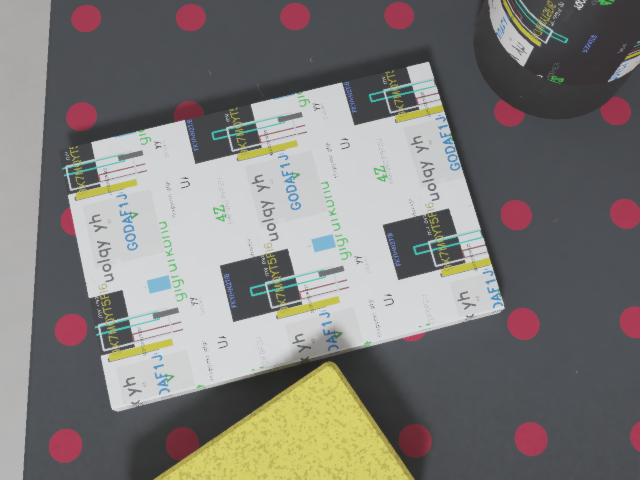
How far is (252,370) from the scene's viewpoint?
0.402 metres

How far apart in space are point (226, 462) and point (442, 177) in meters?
0.156

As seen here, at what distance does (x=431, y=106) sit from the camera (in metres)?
0.432

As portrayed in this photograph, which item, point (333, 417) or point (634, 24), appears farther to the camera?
point (333, 417)

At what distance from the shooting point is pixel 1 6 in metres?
1.302

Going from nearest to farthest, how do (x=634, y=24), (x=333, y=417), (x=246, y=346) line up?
(x=634, y=24)
(x=333, y=417)
(x=246, y=346)

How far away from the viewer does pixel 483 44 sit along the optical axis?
17.05 inches

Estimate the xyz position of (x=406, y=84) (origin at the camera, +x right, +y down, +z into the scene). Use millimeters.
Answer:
(40, -71, 434)

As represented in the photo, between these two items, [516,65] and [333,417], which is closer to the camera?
[333,417]

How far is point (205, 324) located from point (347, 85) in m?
0.127

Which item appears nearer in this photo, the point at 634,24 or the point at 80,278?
the point at 634,24

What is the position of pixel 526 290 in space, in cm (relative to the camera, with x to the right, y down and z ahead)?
(9.3, 2.3, 42.5)

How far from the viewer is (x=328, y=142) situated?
427mm

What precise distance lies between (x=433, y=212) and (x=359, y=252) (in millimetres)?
38

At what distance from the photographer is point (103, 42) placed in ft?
1.483

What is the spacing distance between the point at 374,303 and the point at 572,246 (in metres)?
0.097

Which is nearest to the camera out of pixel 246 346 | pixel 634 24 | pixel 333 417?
pixel 634 24

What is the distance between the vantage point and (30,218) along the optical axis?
1231 mm

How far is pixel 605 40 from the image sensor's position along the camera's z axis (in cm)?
36.3

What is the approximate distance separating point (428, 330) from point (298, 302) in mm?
59

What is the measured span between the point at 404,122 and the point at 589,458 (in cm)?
16.8

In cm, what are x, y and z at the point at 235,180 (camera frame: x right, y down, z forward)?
(-3.8, -2.7, 42.3)

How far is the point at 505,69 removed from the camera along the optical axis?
1.385 ft
